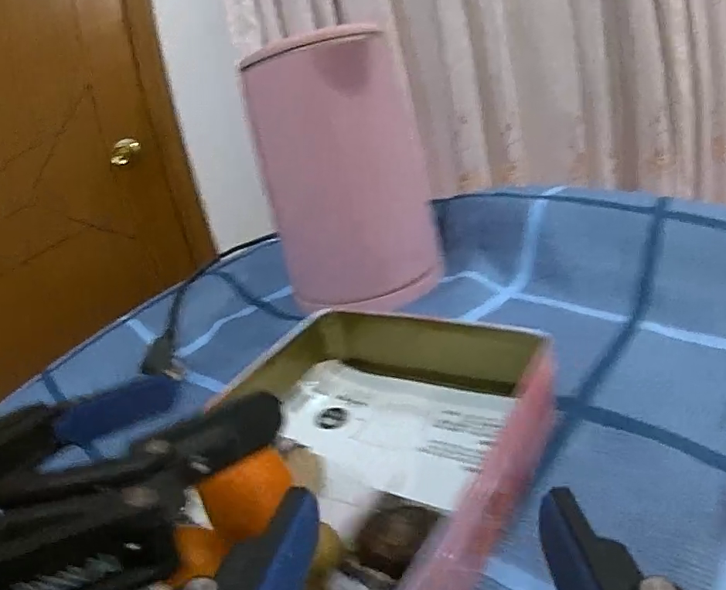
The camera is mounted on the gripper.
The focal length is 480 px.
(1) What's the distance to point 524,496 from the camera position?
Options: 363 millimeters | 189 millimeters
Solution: 189 millimeters
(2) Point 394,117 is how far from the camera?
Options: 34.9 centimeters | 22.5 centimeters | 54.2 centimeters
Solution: 34.9 centimeters
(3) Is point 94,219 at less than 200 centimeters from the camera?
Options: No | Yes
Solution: Yes
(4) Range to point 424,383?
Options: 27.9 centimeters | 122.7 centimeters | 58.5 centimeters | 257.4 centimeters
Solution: 27.9 centimeters
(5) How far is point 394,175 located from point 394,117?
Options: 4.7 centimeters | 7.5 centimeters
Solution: 4.7 centimeters
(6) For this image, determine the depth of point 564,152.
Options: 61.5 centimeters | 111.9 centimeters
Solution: 111.9 centimeters
